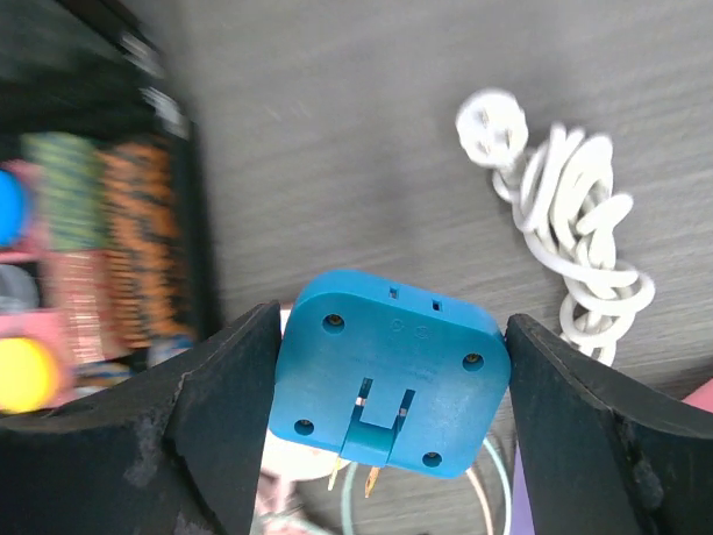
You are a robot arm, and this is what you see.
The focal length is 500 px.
Input: What depth does the camera see the spot at (456, 156) at? Answer in a sentence.
Output: From the viewpoint of this photo, the spot at (456, 156) is 286 mm away.
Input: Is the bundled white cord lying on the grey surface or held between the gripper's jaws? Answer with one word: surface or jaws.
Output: Surface
Input: What's the range from the camera to the spot at (608, 133)? Tell me briefly.
Output: The spot at (608, 133) is at a depth of 262 mm.
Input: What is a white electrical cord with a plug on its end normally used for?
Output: It is used to carry electric power from an outlet to a device.
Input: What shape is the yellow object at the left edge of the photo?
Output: Round, like a disc
Input: For the spot at (183, 309) and the plug located at (389, 371), how much farther from the camera is the first? Answer in a sentence.
Output: The spot at (183, 309) is more remote from the camera than the plug located at (389, 371) by 166 mm.
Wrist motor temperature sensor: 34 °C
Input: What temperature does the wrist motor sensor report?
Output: 34 °C
